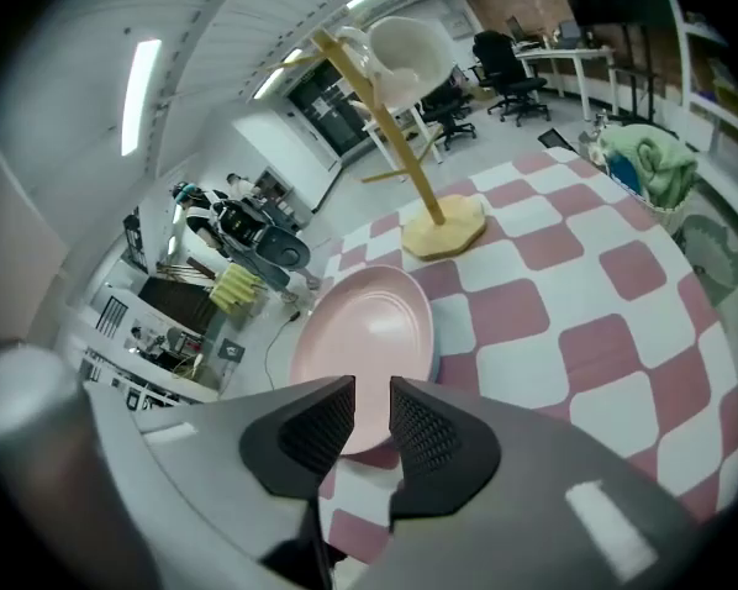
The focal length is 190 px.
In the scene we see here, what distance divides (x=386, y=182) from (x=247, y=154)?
8.866ft

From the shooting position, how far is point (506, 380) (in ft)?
0.495

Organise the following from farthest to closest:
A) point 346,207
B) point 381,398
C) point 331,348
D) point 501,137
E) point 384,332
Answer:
point 346,207
point 501,137
point 331,348
point 384,332
point 381,398

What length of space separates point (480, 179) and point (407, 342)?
1.161 ft

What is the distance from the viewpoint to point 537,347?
146 mm

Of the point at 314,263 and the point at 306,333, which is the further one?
the point at 314,263

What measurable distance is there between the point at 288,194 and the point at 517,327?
4.008 m

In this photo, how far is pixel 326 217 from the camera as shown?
305.8 centimetres

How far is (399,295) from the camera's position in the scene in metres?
0.266

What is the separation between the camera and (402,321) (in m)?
0.254

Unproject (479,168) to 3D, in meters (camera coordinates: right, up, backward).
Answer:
(1.031, 1.181, -1.372)

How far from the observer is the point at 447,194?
344 mm

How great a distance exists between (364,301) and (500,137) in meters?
2.523

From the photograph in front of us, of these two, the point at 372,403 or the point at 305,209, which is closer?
the point at 372,403

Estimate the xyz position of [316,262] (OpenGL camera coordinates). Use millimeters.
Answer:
(-682, 422, -2353)

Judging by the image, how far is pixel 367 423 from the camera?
0.654 feet

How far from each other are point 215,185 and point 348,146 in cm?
361.8

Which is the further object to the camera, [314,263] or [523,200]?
[314,263]

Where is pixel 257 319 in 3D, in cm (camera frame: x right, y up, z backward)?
(-164.6, -36.4, -252.4)

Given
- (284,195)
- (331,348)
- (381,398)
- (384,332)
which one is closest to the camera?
(381,398)

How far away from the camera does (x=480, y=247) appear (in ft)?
0.798

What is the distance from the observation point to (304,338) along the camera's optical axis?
1.061ft

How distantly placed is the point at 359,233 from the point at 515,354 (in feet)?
1.395
